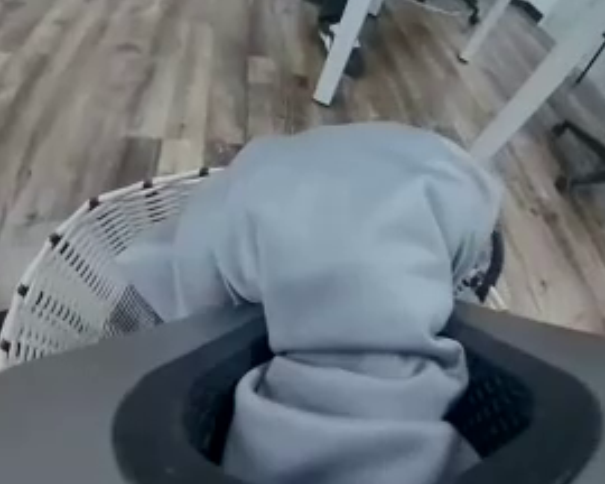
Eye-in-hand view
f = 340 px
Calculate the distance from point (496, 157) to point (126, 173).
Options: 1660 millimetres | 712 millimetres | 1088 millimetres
1088 millimetres

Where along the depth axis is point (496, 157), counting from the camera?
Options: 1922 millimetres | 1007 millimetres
1007 millimetres

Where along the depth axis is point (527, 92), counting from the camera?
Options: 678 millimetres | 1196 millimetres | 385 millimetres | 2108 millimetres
678 millimetres

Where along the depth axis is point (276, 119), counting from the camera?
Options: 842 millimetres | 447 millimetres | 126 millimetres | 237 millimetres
842 millimetres

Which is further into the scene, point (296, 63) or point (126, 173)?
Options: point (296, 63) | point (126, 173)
point (296, 63)

